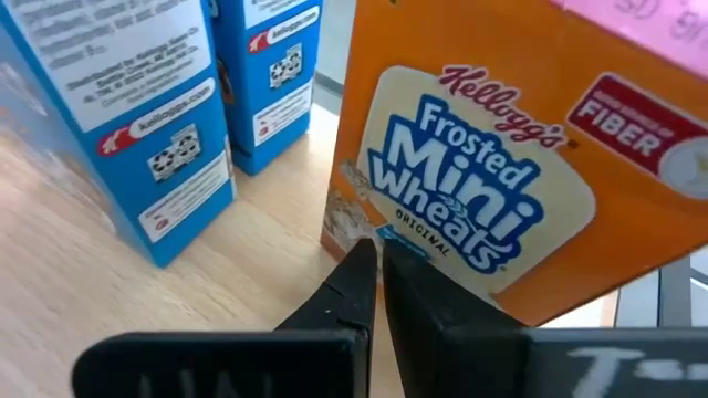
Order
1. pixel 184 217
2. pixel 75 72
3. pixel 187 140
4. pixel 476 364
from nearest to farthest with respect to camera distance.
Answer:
pixel 476 364, pixel 75 72, pixel 187 140, pixel 184 217

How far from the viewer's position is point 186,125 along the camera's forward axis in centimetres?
10.5

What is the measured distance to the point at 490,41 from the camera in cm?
5.5

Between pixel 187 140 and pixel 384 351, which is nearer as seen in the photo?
pixel 187 140

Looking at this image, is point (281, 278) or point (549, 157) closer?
point (549, 157)

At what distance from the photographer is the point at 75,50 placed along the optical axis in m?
0.067

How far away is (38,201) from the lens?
147 millimetres

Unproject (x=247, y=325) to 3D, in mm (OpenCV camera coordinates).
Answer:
(-39, 47, 132)

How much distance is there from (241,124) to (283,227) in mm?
47

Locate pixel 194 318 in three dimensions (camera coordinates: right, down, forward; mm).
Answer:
(-58, 44, 130)

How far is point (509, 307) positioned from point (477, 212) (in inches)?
1.17

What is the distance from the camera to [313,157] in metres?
0.183

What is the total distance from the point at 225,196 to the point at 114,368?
119mm

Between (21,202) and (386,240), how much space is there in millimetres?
152

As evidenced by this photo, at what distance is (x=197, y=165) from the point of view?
0.393 feet

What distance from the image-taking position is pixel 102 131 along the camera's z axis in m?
0.082

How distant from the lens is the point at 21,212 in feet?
0.471

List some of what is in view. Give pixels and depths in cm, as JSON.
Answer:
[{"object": "orange box", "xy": [486, 199], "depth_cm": 7.4}]
